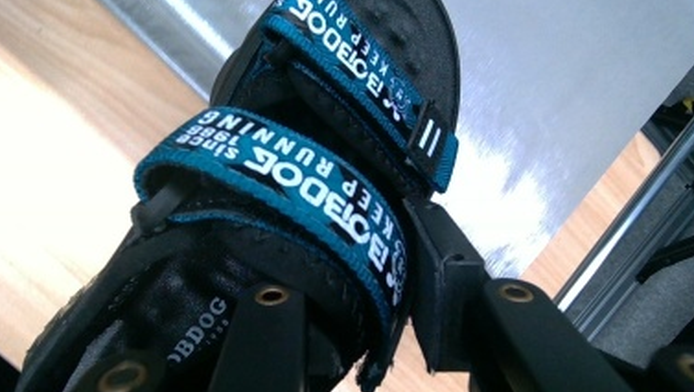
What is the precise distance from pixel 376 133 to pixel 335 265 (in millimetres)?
34

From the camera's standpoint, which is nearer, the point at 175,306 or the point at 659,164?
the point at 175,306

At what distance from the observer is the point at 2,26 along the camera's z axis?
0.34 meters

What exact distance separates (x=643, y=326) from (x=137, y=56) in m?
1.52

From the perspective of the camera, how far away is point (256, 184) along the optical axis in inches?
2.70

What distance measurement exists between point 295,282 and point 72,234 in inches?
13.88

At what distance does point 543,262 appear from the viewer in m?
0.43

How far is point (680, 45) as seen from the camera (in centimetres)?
24.8

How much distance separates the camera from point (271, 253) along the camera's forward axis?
0.235 ft

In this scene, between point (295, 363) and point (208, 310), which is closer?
point (295, 363)

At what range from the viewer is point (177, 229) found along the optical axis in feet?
0.24

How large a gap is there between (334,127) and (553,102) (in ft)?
0.62

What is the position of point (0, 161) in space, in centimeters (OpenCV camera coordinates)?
(-29.3, -3.0, 33.0)

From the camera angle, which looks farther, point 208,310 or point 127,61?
point 127,61

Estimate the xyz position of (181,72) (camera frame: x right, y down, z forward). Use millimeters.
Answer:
(-150, -112, 360)

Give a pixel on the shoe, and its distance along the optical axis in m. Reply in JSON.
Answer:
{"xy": [317, 164], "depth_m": 0.075}

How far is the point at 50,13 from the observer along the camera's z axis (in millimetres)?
343

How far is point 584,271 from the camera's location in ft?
0.76
